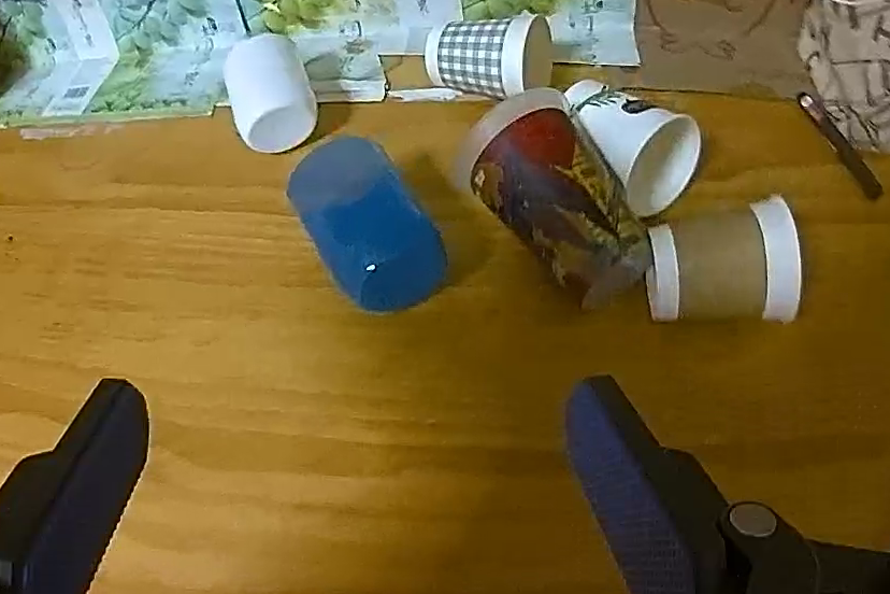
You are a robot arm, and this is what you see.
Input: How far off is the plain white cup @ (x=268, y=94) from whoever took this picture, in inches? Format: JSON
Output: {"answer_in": 18.9}
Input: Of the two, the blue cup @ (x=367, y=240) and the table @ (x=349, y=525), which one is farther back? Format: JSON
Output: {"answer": "blue cup"}
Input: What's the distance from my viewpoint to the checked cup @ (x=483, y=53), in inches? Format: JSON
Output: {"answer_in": 18.4}
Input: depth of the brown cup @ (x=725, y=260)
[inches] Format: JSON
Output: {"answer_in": 12.2}
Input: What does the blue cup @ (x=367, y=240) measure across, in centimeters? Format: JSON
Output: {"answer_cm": 6.5}
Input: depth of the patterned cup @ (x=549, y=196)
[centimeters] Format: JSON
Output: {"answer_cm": 35.1}
